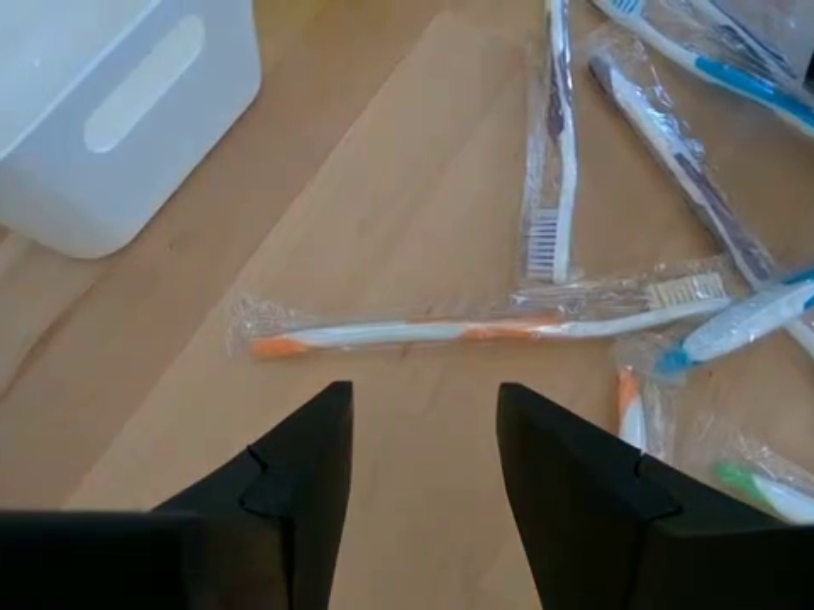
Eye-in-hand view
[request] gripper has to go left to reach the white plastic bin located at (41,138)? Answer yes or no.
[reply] yes
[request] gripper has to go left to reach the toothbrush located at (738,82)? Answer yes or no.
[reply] no
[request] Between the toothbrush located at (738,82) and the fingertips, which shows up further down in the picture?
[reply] In the picture, the fingertips appear further down.
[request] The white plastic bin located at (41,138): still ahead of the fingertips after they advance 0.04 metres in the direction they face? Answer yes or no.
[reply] yes
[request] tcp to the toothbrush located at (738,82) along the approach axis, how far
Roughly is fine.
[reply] 0.16 metres in the pointing direction.
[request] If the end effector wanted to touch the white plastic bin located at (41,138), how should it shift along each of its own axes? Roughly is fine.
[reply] It's 0.11 metres left, 0.05 metres up and 0.07 metres forward in the gripper's frame.
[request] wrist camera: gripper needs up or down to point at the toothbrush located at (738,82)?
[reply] Up, in the image.
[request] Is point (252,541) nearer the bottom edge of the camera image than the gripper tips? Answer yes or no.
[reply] Yes.
